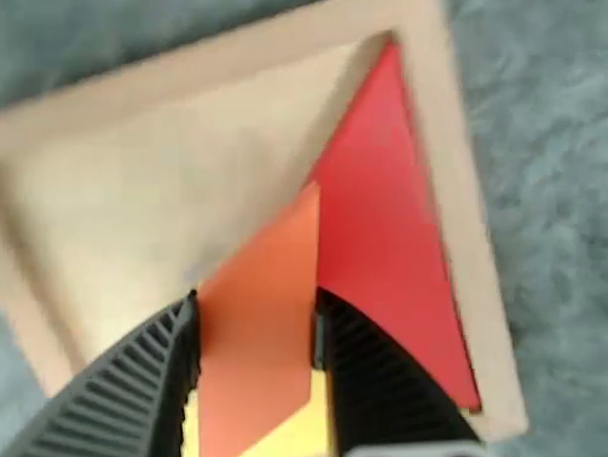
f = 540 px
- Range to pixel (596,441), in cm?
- 17.6 centimeters
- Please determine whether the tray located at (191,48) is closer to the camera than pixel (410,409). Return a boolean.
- false
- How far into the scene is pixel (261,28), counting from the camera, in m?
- 0.112 meters
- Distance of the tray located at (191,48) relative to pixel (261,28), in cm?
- 1.6 centimeters
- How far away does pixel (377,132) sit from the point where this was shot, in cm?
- 12.6 centimeters
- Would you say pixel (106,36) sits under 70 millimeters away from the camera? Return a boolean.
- false
